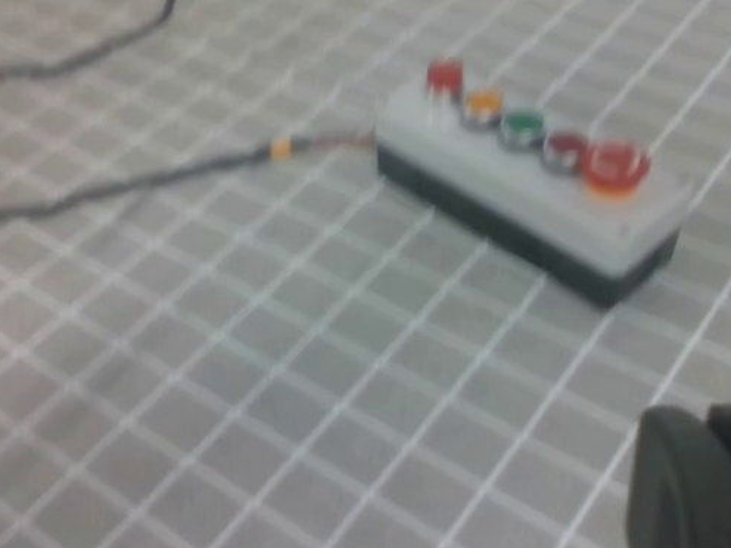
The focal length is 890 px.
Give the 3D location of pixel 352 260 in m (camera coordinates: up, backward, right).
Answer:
(0.009, -0.586, -0.008)

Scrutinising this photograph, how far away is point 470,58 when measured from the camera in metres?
0.738

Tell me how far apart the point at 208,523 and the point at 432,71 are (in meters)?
0.320

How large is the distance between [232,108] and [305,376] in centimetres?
27.6

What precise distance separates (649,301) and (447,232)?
13.6cm

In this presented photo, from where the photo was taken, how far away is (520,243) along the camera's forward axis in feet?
1.863

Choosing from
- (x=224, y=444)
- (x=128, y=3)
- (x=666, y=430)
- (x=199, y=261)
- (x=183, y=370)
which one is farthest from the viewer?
(x=128, y=3)

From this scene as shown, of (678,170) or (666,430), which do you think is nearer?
(666,430)

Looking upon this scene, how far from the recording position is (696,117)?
2.195 feet

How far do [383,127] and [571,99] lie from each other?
0.171 m

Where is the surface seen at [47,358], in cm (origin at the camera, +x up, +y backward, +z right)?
(-5.2, -54.2, -19.4)

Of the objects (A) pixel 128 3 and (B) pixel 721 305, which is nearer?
(B) pixel 721 305

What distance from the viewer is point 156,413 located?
0.510m

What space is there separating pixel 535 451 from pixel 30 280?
34.4 cm

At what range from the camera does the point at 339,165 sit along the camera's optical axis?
65.2cm

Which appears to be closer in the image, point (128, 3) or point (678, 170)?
point (678, 170)

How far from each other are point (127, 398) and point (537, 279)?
0.262 meters

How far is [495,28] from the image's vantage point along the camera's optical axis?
76.5cm

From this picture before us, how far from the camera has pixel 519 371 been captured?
51.7 centimetres

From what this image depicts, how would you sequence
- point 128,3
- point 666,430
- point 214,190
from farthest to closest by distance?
point 128,3 → point 214,190 → point 666,430

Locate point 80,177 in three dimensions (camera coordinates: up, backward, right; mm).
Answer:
(71, -659, -210)

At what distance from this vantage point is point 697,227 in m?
0.590

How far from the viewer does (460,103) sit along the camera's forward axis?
23.16 inches
